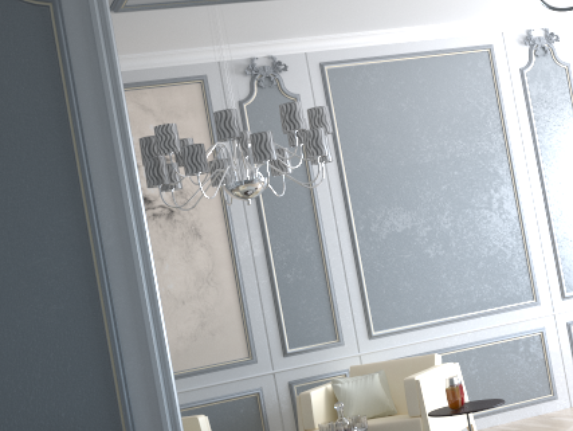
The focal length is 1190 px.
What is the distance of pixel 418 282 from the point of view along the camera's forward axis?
788 centimetres

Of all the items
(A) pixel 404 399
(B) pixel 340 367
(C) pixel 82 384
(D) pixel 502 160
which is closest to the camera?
(C) pixel 82 384

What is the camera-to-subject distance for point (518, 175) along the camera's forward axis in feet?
26.8

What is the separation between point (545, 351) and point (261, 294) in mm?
2061

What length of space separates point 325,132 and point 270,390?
2083 millimetres

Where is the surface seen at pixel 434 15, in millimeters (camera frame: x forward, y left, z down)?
(7723, -963, -1303)

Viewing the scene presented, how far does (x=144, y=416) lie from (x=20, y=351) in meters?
0.41

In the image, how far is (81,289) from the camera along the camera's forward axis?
3630 mm

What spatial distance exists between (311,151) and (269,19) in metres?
1.42

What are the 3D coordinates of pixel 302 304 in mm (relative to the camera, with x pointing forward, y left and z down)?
(7630, -106, 568)

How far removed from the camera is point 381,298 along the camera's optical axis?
25.6ft

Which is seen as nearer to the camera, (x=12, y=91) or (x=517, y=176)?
(x=12, y=91)

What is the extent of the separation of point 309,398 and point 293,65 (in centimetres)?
223

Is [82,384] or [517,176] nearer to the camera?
[82,384]

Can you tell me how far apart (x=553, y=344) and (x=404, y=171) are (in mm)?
1604

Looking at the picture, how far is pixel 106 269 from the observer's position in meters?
3.65

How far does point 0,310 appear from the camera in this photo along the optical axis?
3.56 metres

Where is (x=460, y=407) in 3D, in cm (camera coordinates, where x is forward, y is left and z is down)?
(623, -92, 102)

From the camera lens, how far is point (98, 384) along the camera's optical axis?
361 cm

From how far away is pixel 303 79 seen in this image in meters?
7.80

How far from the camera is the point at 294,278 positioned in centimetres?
763

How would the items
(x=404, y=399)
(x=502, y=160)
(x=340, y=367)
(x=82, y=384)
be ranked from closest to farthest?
1. (x=82, y=384)
2. (x=404, y=399)
3. (x=340, y=367)
4. (x=502, y=160)

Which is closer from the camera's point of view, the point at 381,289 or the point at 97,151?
the point at 97,151
